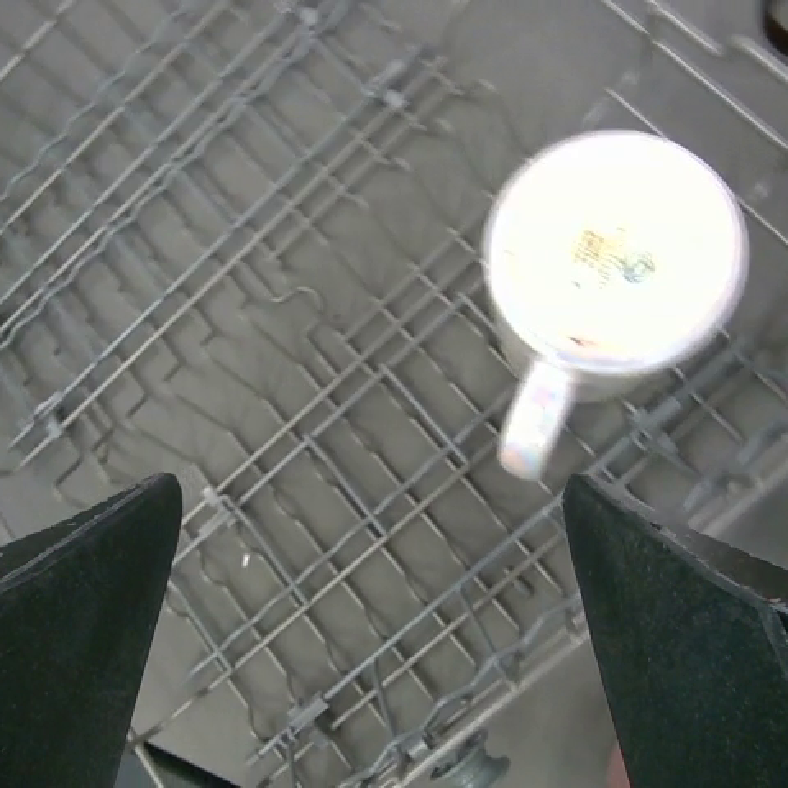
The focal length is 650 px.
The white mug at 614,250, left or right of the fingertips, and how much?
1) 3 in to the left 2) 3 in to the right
2
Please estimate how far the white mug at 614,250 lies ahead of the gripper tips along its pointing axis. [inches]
4 in
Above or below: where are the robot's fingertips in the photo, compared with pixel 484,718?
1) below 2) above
2
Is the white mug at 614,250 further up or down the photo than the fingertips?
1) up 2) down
1
